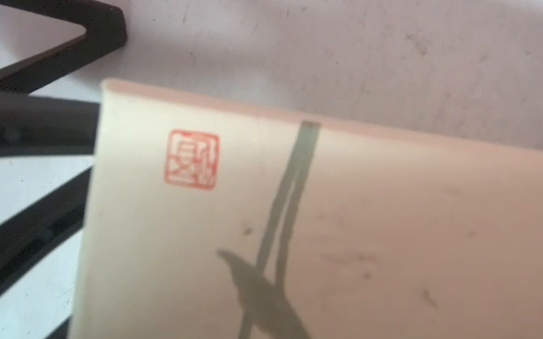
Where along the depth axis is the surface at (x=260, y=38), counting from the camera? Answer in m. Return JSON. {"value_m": 0.136}
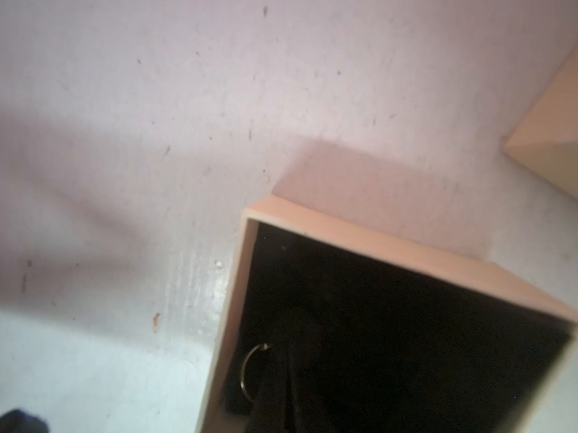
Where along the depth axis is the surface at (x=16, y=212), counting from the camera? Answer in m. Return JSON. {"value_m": 0.110}
